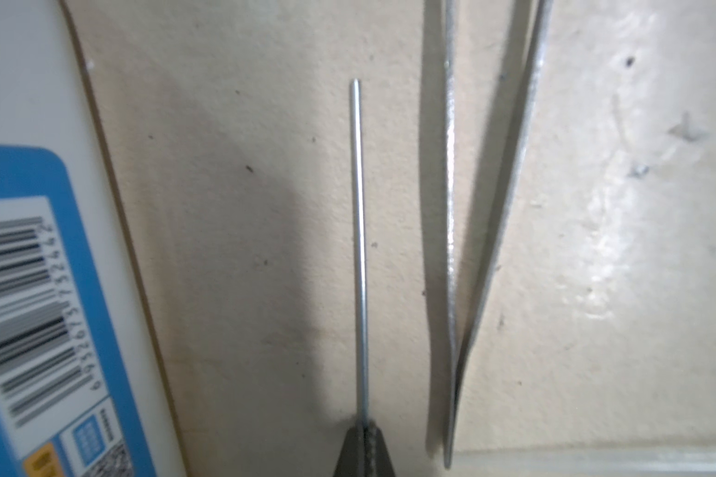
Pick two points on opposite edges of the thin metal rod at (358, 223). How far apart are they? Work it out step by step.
Real span ≈ 8.9 cm
Edge pixels: (354, 78), (364, 425)
Span in pixels = √((364 − 354)² + (425 − 78)²) = 347 px
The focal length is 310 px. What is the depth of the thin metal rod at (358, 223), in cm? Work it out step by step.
Distance = focal length × real span ÷ span in pixels = 310 × 8.9 ÷ 347 = 8.0 cm
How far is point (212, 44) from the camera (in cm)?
7.4
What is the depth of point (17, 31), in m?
0.068
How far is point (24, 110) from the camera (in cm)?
6.7
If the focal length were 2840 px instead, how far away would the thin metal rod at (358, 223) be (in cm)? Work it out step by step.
Distance = focal length × real span ÷ span in pixels = 2840 × 8.9 ÷ 347 = 72.8 cm
